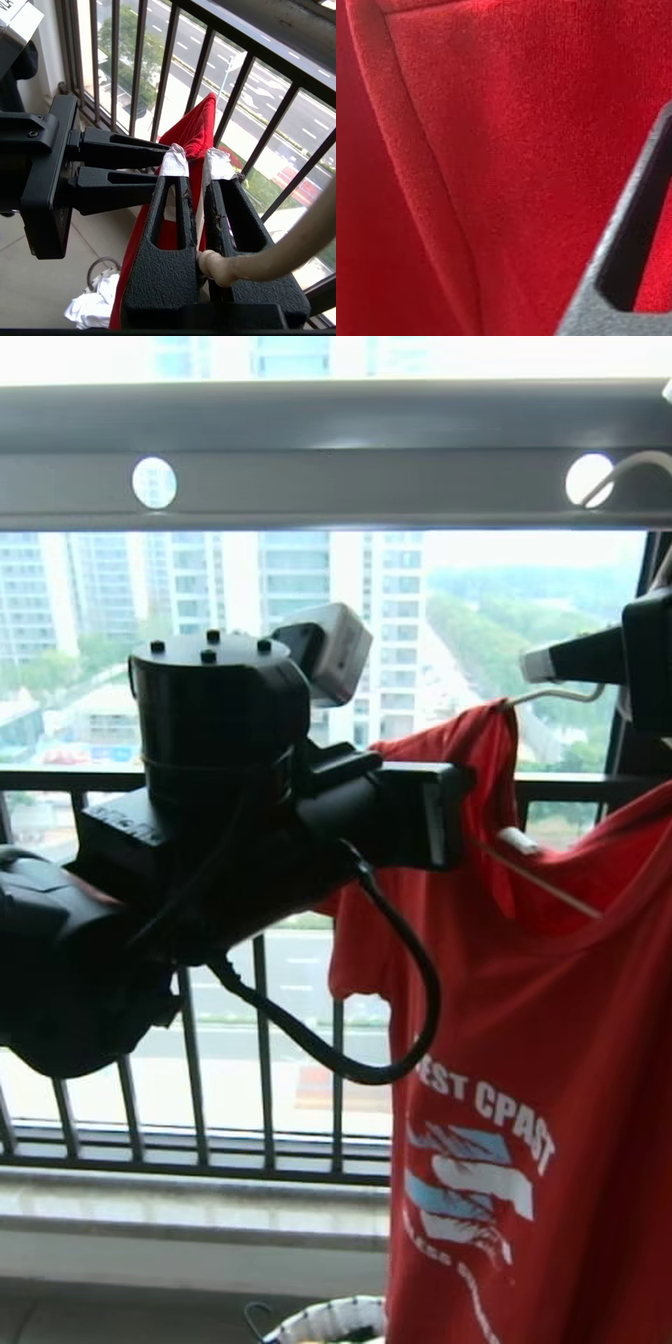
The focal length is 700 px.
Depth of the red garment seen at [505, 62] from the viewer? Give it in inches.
I'd estimate 7.2 in.
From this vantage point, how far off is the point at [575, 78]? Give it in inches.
Roughly 6.8 in from the viewpoint.
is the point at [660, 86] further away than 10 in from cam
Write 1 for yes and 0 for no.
0
